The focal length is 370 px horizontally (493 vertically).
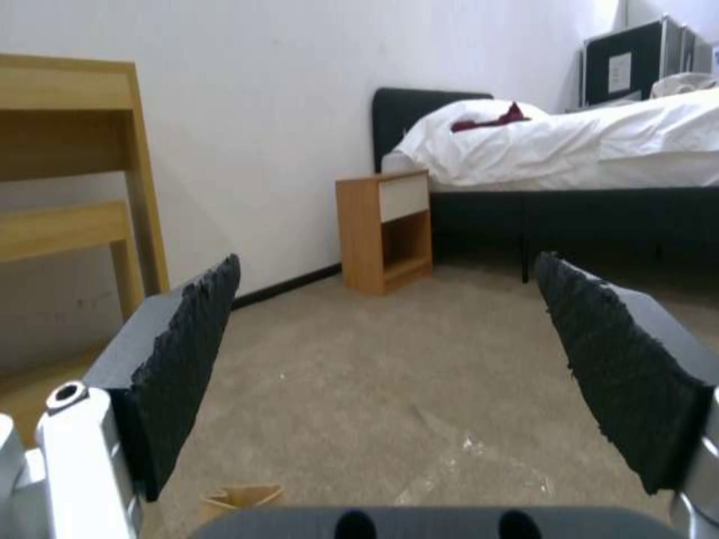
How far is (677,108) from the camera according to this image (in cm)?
124.7

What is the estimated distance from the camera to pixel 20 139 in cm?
119.9

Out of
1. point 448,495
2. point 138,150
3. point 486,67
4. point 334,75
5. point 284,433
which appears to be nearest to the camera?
point 448,495

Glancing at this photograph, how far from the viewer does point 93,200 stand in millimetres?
1455

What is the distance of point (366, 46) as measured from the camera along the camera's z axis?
7.531 ft

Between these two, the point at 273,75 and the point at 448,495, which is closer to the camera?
the point at 448,495

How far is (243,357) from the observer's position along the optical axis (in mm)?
1380

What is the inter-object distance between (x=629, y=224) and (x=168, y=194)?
1954mm

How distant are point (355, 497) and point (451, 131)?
1679 mm

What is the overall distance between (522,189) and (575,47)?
133.42 inches

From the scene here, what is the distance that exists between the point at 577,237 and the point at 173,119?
1.847 meters

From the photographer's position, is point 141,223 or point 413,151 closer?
point 141,223

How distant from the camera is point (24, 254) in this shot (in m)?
0.991

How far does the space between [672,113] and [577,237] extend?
1.539 feet

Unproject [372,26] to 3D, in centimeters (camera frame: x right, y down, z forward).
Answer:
(7.9, -115.6, 230.5)

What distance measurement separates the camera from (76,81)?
1066 millimetres

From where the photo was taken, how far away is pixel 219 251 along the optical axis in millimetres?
1813

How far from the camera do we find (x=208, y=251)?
5.870 feet

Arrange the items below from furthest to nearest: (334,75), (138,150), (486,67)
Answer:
(486,67)
(334,75)
(138,150)

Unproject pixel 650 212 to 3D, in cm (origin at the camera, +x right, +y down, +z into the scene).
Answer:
(109.6, -16.2, 137.1)

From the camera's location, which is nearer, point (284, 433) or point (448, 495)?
point (448, 495)

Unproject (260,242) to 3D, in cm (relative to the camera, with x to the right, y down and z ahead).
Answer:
(-53.3, -10.9, 195.3)

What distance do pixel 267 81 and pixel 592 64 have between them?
13.018ft
